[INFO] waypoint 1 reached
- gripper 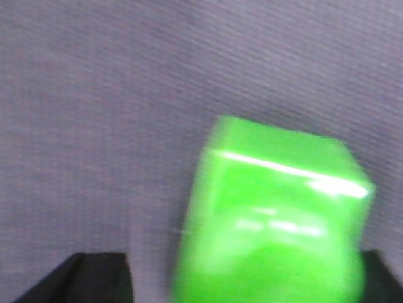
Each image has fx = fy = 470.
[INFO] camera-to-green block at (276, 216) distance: 0.097m
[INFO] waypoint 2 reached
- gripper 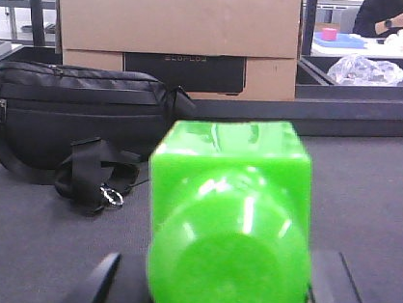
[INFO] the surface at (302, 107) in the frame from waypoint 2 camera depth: 0.942m
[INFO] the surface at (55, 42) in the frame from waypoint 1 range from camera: 0.129m
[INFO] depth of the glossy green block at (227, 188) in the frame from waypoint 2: 0.083m
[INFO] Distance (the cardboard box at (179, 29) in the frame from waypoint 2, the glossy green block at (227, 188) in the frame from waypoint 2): 0.844m
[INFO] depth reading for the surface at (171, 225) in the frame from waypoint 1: 0.140m
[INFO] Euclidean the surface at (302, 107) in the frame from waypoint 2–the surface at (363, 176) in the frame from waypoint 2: 0.203m
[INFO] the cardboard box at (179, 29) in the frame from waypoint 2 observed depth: 0.893m
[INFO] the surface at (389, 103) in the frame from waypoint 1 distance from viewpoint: 0.124m
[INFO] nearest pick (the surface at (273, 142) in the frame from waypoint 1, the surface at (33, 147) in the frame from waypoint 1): the surface at (273, 142) in the frame from waypoint 1
